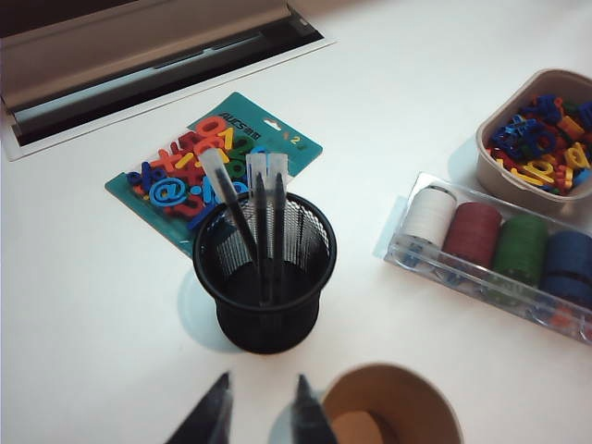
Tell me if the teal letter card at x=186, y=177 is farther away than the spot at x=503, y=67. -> No.
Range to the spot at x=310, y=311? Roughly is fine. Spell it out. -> Thirty-two centimetres.
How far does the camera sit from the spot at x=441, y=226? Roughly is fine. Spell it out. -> Thirty-five centimetres.
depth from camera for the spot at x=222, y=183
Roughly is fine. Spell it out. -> Twenty-six centimetres.
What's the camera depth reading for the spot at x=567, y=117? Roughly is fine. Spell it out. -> Forty-three centimetres.
